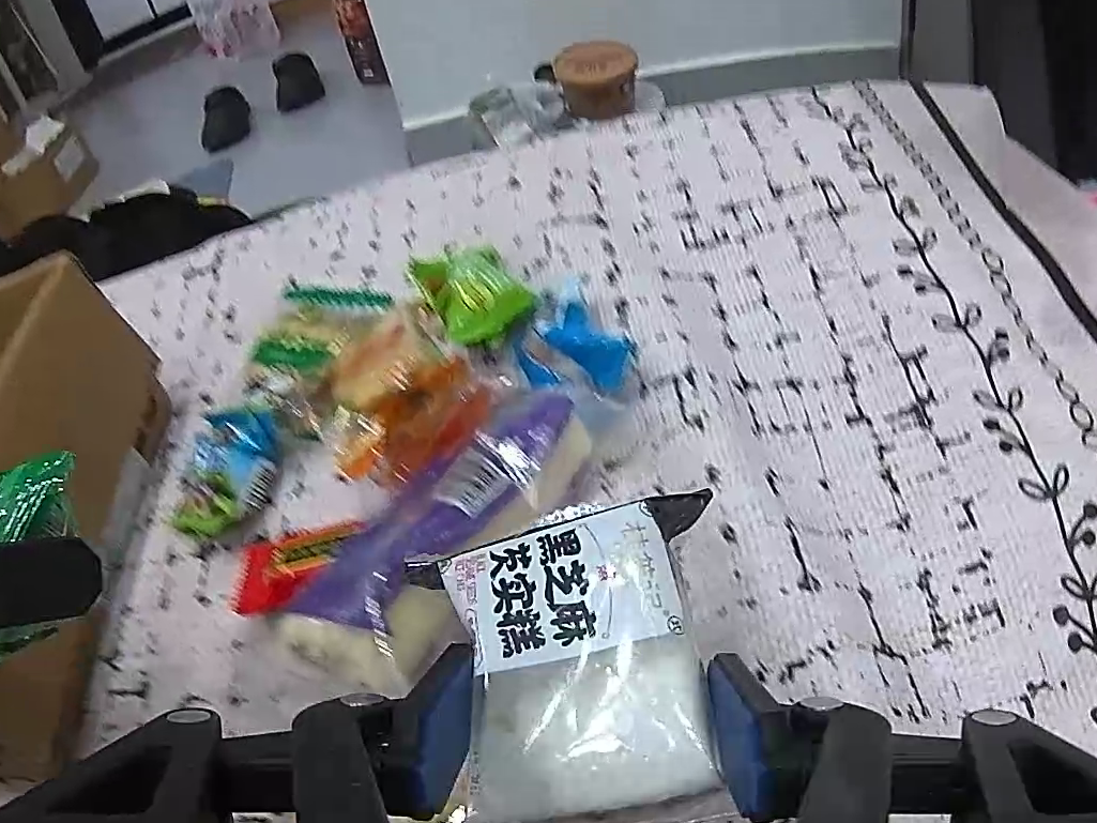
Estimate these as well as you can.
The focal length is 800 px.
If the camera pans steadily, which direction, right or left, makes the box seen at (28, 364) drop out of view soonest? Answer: right
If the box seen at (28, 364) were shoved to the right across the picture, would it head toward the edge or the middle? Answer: the middle
